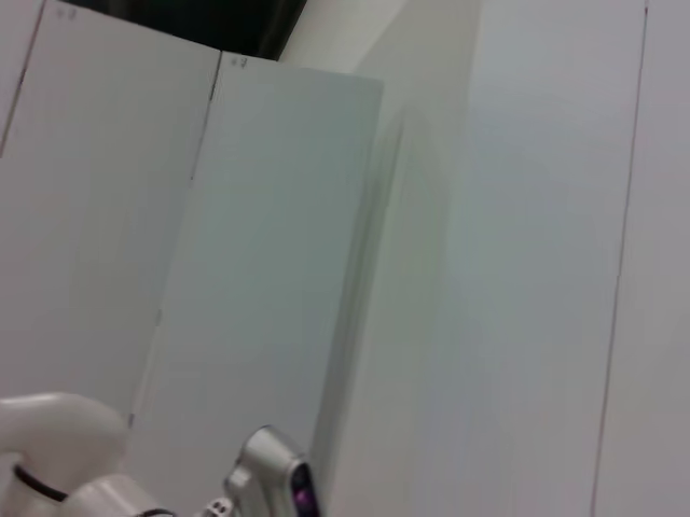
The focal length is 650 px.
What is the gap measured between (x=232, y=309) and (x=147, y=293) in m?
0.177

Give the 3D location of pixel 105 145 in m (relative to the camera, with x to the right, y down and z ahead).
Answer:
(-0.518, -0.241, 1.379)

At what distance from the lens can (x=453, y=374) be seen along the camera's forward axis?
83.9 centimetres

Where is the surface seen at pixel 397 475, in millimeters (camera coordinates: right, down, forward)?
(64, 304, 929)

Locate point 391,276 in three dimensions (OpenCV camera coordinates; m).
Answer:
(0.071, 0.028, 1.167)

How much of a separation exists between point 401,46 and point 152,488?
1051 mm

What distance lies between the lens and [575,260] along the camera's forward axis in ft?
2.182

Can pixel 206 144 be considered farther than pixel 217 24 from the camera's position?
No

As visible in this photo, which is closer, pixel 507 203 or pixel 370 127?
pixel 507 203

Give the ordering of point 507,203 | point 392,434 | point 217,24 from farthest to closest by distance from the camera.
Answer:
point 217,24
point 392,434
point 507,203

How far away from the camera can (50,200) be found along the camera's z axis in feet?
4.421

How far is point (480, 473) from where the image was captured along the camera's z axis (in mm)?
729

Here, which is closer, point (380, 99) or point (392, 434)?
point (392, 434)

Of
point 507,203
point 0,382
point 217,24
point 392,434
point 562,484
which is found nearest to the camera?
point 562,484

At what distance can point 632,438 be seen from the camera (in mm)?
539

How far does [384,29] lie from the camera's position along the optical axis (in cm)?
160.5

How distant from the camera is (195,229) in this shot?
1.370m

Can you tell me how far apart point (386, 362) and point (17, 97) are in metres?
0.953

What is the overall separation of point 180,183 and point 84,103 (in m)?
0.258

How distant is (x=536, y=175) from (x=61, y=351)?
1.000 m

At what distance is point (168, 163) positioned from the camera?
4.563 ft

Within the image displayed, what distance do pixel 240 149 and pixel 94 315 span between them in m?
0.456

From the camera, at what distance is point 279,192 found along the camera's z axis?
1390 millimetres
